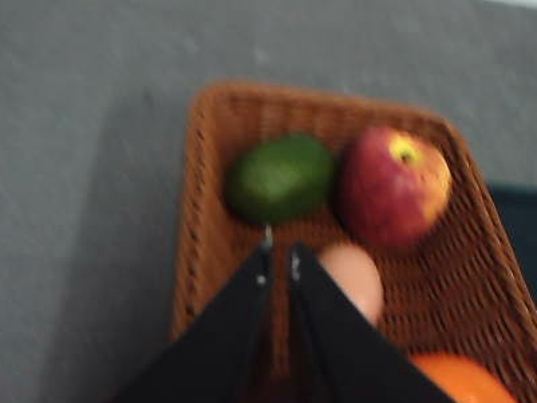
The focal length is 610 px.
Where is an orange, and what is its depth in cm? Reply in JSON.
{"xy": [464, 379], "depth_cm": 29.2}
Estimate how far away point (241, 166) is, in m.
0.380
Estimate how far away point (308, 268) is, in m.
0.113
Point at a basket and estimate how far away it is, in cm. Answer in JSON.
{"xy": [458, 297], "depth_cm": 37.5}
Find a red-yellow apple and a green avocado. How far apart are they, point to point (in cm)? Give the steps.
Red-yellow apple: at (395, 177), depth ~ 37.3 cm
Green avocado: at (279, 181), depth ~ 37.3 cm
Gap across the image ~ 7.1 cm
Depth gap = 37.3 - 37.3 = 0.0 cm
Total distance = sqrt(gap across the image**2 + depth gap**2) = sqrt(7.1**2 + 0.0**2) = 7.1 cm
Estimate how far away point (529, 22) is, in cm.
75.2
